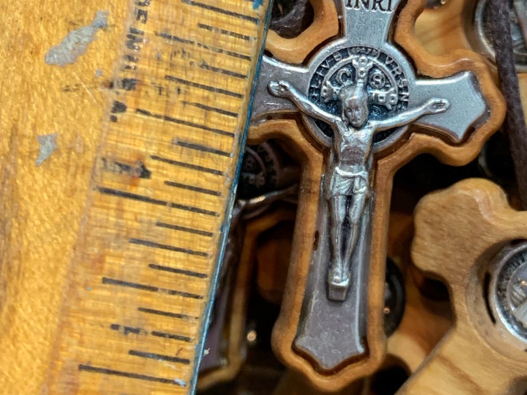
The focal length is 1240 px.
Question: Compute the depth of the figure of jesus on crucifix at pixel column 351, row 161 in camera coordinates.
Answer: 4.0 inches

Question: What distance is the spot at column 343, row 285 from the camera at?
Answer: 4.0 inches

Question: Please tell me the depth of the spot at column 100, row 239 as seen from the camera.
Answer: 3.5 inches

